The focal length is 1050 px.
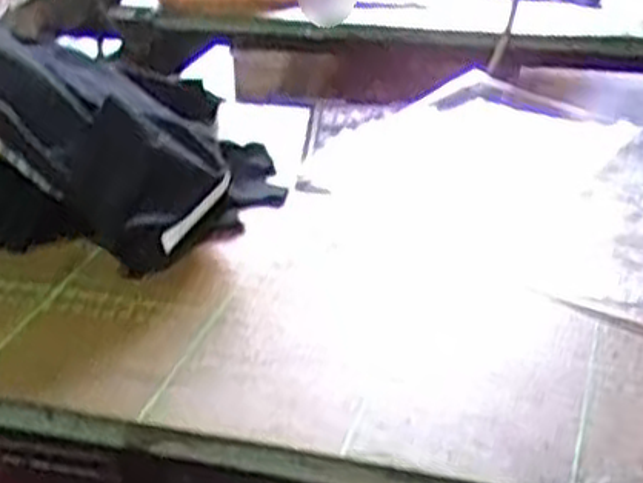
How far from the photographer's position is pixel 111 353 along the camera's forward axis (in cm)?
57.8

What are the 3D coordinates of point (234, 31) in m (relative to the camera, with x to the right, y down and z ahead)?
(-0.113, -0.273, 1.367)

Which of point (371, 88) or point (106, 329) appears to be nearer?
point (106, 329)

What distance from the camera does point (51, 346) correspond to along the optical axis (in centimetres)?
58.7

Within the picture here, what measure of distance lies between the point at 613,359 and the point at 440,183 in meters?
0.238

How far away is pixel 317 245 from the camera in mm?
676

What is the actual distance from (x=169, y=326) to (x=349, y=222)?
6.11 inches

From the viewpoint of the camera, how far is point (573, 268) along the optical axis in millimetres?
618

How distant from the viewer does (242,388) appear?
0.538 meters

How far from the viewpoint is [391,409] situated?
517 mm

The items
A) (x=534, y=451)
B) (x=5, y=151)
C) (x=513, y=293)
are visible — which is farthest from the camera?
(x=5, y=151)

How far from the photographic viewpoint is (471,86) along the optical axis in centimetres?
88.8

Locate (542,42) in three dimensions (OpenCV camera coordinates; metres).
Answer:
(0.248, -0.224, 1.178)

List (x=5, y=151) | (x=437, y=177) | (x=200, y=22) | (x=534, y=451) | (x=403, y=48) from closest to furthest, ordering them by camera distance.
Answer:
(x=534, y=451), (x=5, y=151), (x=437, y=177), (x=403, y=48), (x=200, y=22)

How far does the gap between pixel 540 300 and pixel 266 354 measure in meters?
0.158

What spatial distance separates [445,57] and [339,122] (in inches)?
16.22

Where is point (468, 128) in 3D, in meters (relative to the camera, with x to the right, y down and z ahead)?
(0.119, -0.091, 0.847)

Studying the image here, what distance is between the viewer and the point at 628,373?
1.759 feet

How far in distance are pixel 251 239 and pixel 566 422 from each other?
26.2 cm

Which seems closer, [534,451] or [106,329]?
[534,451]

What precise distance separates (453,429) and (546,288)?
0.460 feet

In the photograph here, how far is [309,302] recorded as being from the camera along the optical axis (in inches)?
24.09

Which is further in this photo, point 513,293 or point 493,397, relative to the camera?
point 513,293
